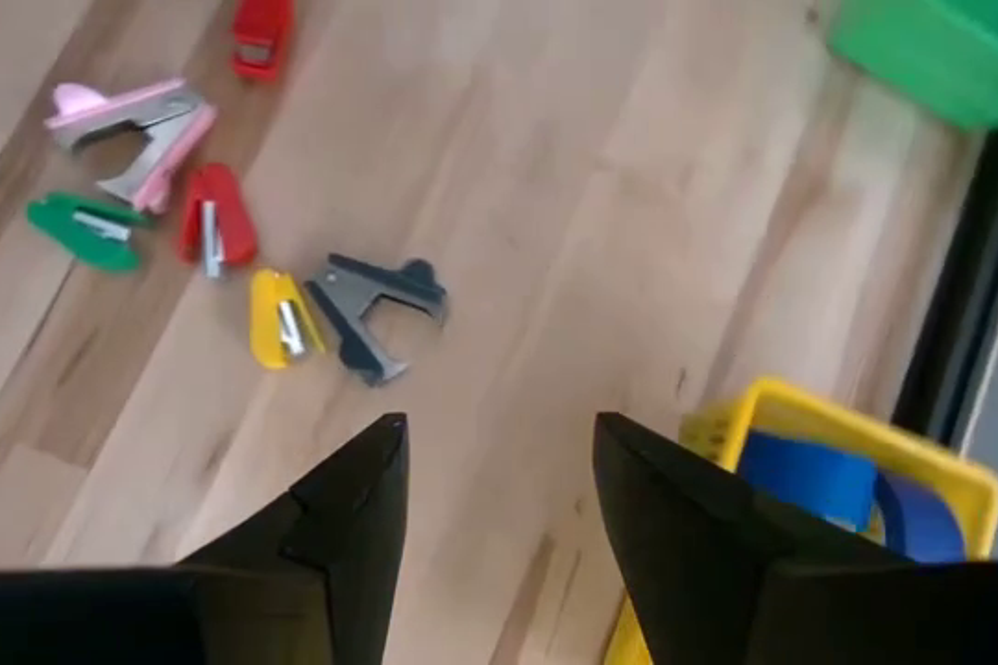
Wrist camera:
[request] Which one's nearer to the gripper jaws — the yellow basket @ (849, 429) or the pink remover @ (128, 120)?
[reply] yellow basket
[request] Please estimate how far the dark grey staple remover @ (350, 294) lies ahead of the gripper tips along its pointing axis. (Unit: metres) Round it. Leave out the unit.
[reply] 0.13
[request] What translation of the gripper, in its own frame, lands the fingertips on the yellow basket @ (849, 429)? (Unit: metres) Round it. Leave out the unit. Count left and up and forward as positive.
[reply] -0.14, -0.05, 0.10
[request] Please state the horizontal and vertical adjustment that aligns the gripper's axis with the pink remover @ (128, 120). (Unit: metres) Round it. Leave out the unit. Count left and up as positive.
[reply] 0.14, 0.05
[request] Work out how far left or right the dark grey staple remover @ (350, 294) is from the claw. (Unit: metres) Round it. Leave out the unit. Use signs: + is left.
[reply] 0.05
